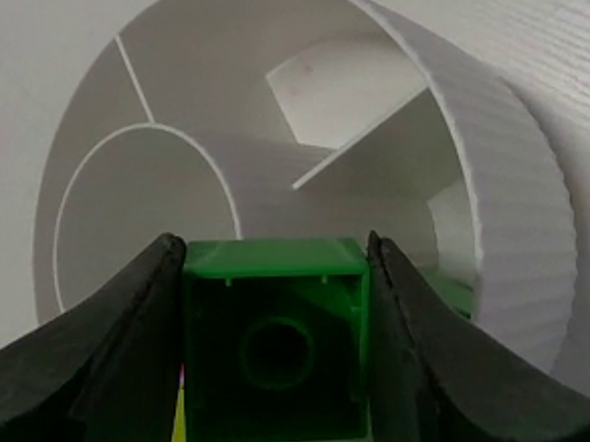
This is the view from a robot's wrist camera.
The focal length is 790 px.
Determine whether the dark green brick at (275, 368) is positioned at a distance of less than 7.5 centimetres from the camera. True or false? false
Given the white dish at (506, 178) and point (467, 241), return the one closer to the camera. the white dish at (506, 178)
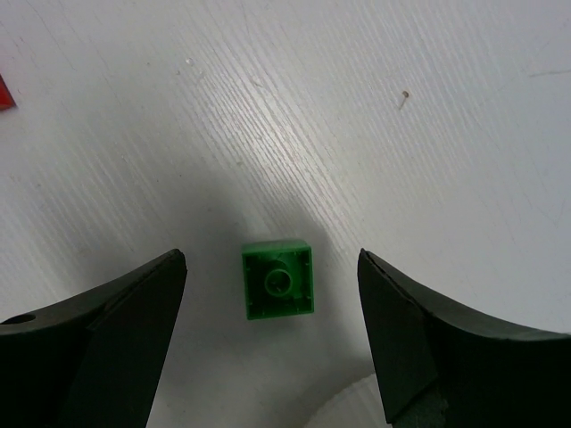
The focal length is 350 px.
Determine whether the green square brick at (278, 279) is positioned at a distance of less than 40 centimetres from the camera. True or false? true
